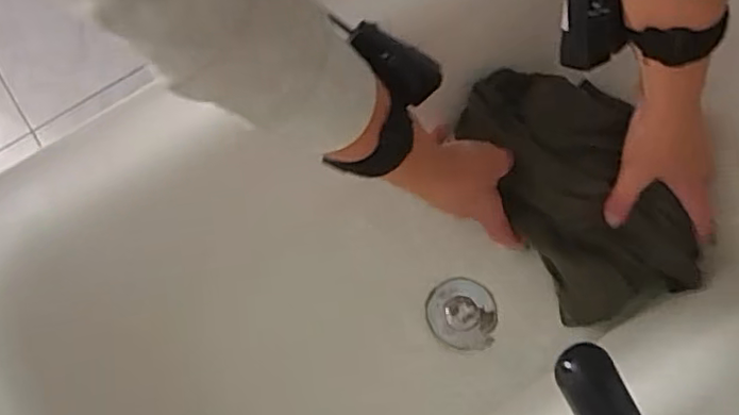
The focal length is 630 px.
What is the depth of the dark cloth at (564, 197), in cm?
53.6
